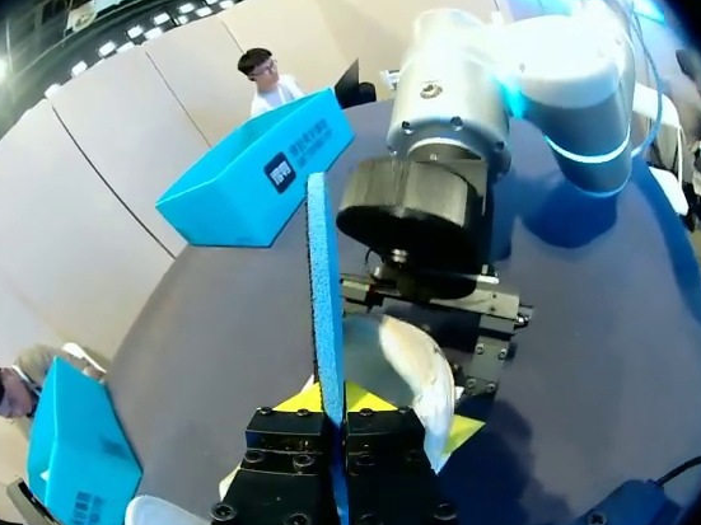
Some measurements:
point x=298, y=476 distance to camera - 0.057 m
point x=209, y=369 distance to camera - 0.288 m
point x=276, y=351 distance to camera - 0.273 m
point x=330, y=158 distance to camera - 0.525 m
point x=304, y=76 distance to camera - 2.009 m
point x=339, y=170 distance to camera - 0.499 m
